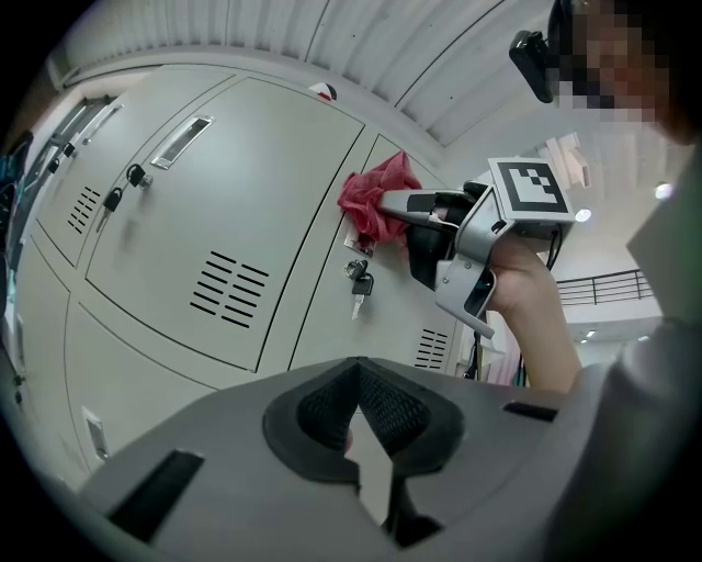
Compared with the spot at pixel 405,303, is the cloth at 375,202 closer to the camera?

yes

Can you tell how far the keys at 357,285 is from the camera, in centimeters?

18.0

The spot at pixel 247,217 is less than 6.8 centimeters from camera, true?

no

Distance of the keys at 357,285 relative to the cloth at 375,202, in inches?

3.9

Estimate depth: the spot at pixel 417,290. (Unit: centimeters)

24.6

